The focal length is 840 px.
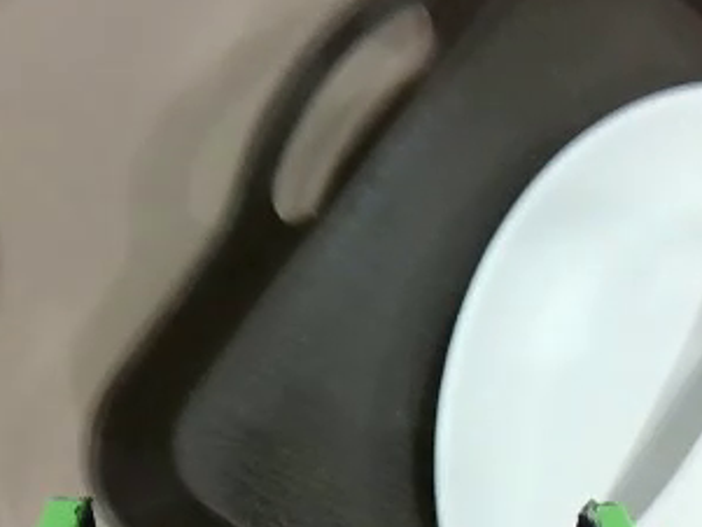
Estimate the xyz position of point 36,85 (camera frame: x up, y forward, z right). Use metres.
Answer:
(0.059, 0.260, -0.103)

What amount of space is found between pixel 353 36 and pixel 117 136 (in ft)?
0.266

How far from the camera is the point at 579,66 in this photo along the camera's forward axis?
0.954 feet

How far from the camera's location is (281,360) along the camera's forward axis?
0.258 metres

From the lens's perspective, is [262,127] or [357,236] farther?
[357,236]

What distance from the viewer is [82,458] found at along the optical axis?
0.803 ft

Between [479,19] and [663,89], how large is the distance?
7.4cm

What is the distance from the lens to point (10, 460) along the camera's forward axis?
0.790ft

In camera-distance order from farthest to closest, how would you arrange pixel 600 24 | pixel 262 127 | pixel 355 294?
pixel 600 24
pixel 355 294
pixel 262 127

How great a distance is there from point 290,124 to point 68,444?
0.117 meters

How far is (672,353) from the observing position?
26.6cm

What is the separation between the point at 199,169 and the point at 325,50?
0.055 meters

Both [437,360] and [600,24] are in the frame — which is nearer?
[437,360]

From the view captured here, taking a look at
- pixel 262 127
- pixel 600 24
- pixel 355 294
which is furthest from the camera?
pixel 600 24

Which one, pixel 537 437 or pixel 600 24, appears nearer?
pixel 537 437

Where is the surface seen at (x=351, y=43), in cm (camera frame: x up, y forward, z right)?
(6.7, 25.0, 0.0)

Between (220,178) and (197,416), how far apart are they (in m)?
0.075

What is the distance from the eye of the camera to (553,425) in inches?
9.95

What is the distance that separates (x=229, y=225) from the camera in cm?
24.1

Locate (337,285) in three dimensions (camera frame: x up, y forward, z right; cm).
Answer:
(-0.7, 26.4, -0.4)

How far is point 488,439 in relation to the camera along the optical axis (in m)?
0.245

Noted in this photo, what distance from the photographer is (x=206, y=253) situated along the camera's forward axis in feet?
0.781

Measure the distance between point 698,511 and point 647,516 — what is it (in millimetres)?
20
